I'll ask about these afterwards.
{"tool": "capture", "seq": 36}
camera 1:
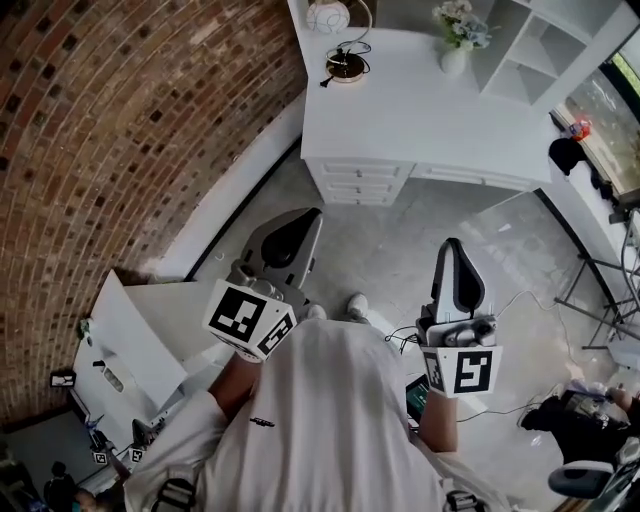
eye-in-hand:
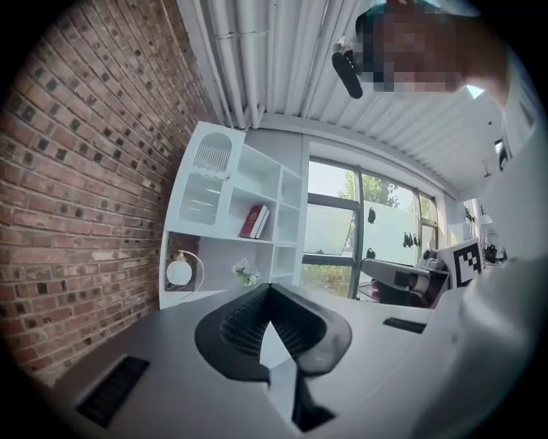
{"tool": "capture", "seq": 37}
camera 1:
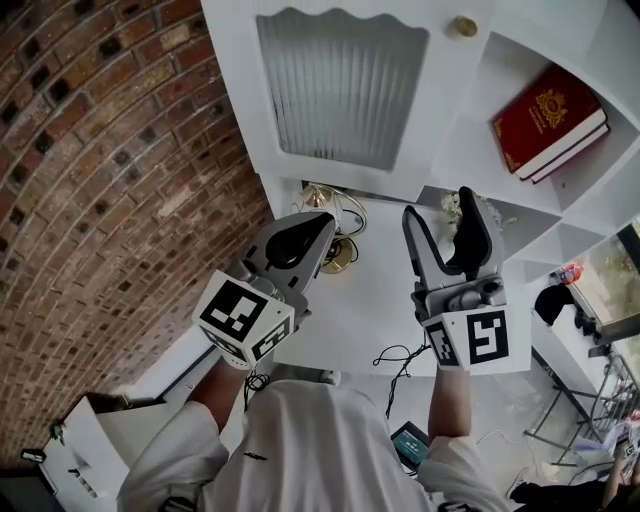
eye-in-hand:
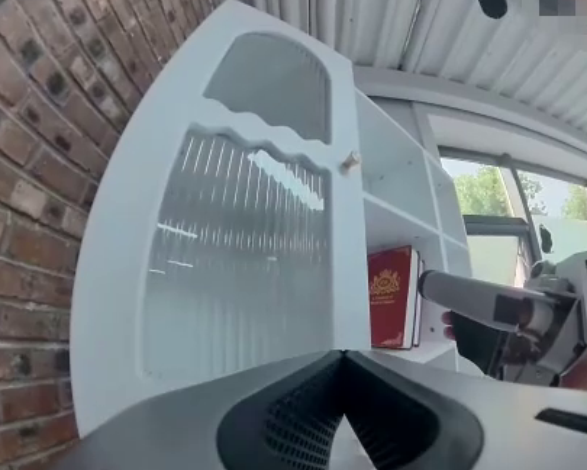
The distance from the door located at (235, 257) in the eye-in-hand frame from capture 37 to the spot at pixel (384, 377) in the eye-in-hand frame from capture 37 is 0.18 meters.
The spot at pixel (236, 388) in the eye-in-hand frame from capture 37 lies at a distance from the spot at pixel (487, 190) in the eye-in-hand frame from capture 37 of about 2.14 meters.
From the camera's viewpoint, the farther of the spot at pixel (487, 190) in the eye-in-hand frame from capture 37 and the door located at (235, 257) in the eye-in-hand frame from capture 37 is the spot at pixel (487, 190) in the eye-in-hand frame from capture 37.
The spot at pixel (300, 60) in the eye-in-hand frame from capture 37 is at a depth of 0.36 meters.
